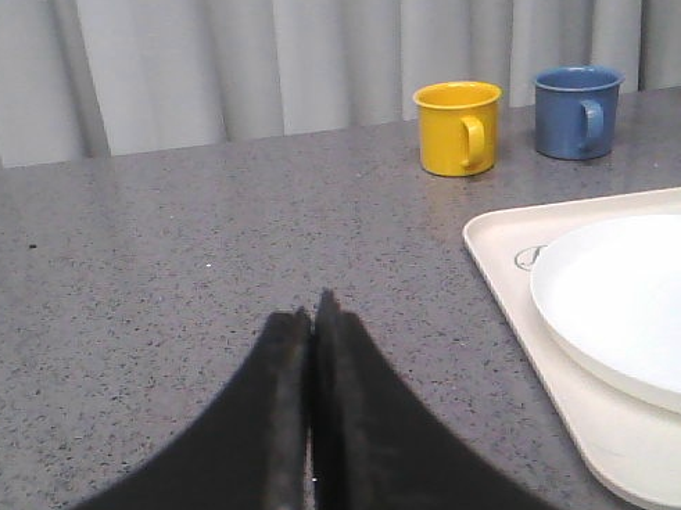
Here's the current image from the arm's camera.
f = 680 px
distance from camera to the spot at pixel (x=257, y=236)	53.6 cm
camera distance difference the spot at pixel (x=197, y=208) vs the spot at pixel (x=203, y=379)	20.8 cm
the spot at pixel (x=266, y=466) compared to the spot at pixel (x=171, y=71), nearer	the spot at pixel (x=266, y=466)
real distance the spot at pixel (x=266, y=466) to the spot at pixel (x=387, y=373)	2.8 cm
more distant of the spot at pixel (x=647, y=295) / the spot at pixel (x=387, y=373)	the spot at pixel (x=647, y=295)
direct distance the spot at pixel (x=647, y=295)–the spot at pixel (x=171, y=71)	50.9 cm
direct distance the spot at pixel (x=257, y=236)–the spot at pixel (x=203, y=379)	17.1 cm
